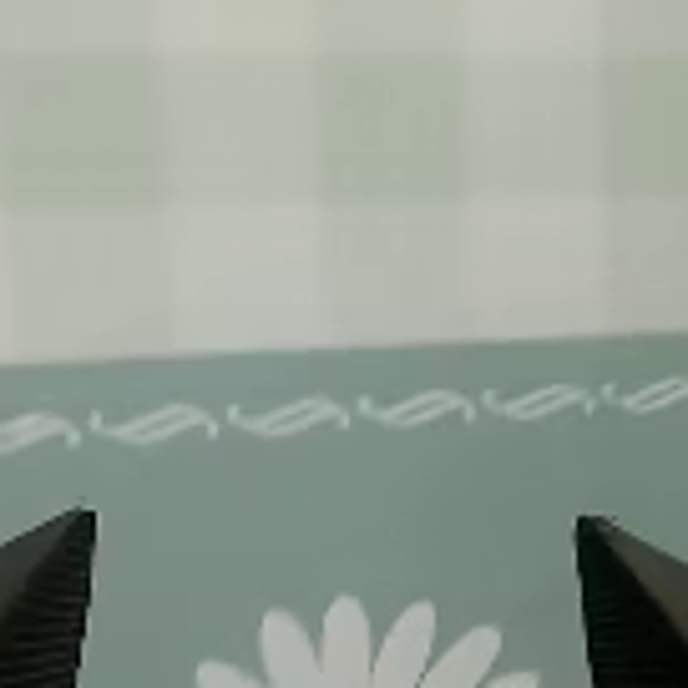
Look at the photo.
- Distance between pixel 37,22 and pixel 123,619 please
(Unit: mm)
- 151 millimetres
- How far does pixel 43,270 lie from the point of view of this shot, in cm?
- 30.0 centimetres
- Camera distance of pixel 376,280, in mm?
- 320 millimetres
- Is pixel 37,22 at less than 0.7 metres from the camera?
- yes
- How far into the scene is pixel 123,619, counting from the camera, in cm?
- 31.5 centimetres
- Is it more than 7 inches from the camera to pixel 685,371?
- yes
